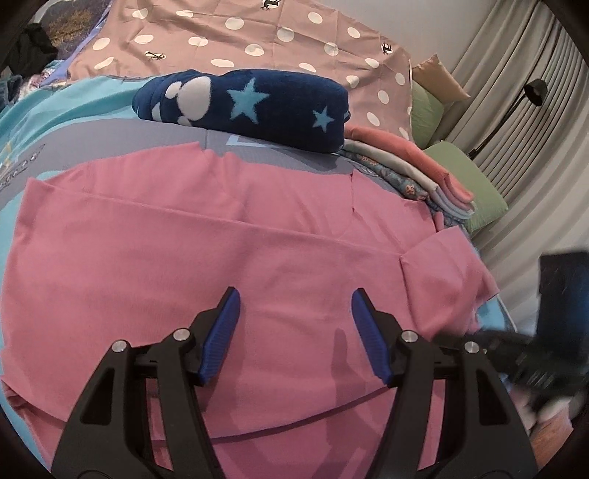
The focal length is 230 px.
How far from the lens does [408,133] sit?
91.0 centimetres

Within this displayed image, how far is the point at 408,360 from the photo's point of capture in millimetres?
60

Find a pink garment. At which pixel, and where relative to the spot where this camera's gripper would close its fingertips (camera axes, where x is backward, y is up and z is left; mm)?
[220,258], offset (3, 21, 43)

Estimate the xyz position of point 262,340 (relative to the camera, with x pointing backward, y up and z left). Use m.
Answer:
(-0.107, -0.054, 0.016)

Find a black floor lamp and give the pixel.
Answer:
(515, 107)

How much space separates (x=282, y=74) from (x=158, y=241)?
245 mm

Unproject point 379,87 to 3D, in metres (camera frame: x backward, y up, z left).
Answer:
(-0.821, 0.666, -0.389)

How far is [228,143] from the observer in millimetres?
221

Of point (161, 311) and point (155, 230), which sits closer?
point (161, 311)

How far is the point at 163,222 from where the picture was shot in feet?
0.408

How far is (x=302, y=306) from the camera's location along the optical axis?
0.130 m

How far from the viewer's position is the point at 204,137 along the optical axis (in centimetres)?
21.6

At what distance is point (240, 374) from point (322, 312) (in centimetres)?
6.2

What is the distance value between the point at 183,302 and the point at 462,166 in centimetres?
130.9

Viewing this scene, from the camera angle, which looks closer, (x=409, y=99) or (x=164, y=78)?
(x=164, y=78)

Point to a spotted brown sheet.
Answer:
(257, 33)

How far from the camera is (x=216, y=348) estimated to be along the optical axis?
0.248 feet

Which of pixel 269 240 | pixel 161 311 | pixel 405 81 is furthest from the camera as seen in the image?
pixel 405 81

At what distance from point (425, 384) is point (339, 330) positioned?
0.082 m

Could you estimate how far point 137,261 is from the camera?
102 mm
